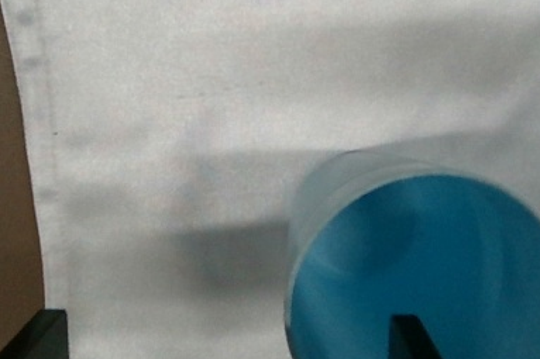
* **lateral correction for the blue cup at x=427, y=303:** right
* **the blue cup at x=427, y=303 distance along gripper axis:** 1.5 in
